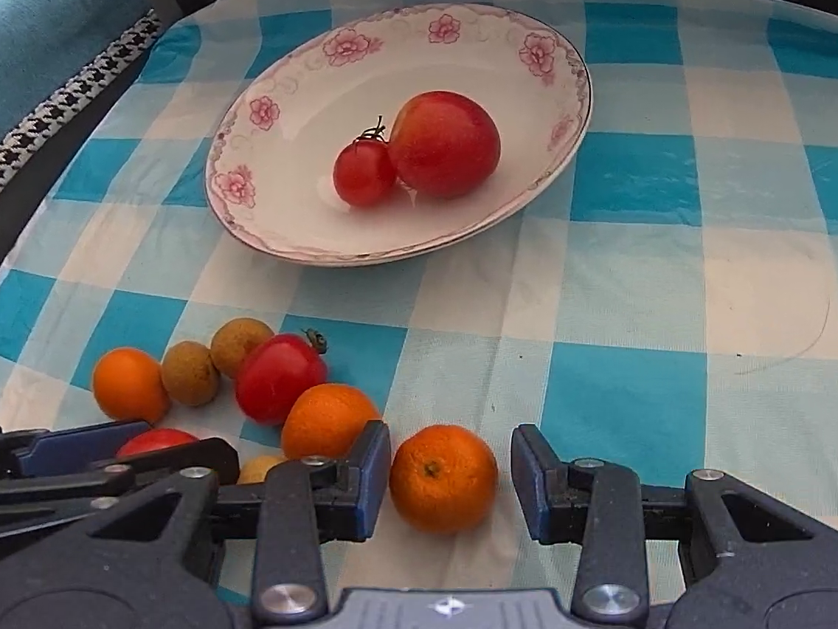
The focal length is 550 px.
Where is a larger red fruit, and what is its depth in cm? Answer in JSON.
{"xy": [445, 143], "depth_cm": 20.9}
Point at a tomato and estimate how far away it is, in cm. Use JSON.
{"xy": [285, 367], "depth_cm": 18.6}
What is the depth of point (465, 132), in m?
0.208
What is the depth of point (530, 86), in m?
0.256
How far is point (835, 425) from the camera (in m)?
0.151
